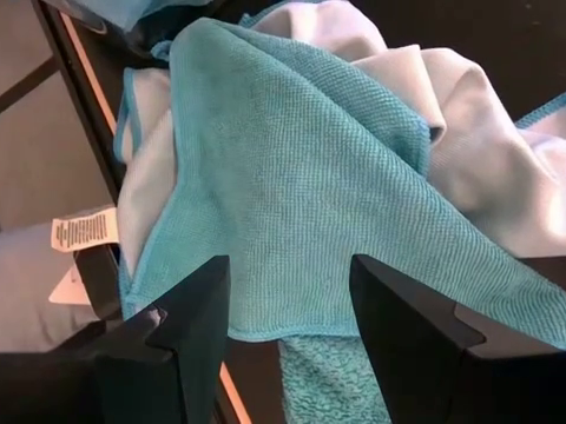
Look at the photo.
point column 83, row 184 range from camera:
117.6 centimeters.
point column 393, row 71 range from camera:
17.7 centimeters.
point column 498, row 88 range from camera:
21.2 centimeters.
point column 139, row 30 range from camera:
24.3 centimeters.
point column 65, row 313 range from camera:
53.5 centimeters.
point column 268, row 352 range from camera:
22.5 centimeters.
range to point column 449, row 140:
19.0 centimeters.
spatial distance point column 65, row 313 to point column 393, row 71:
55.3 centimeters.
